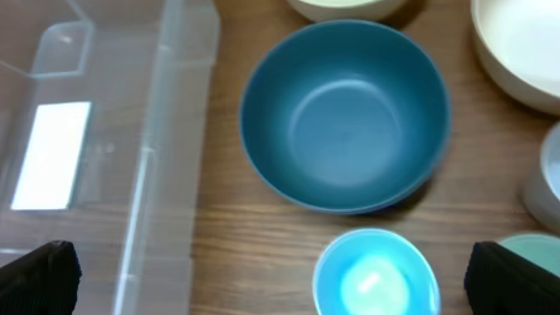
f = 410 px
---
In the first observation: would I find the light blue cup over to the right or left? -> right
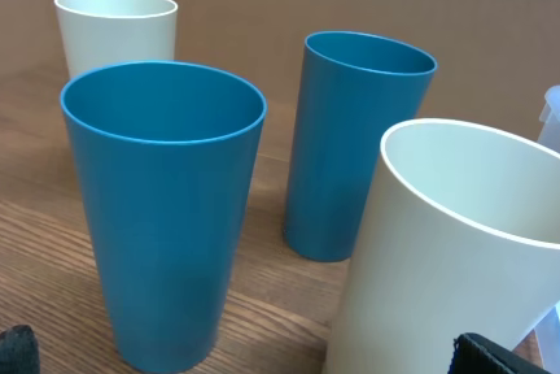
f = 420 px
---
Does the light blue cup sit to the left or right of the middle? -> left
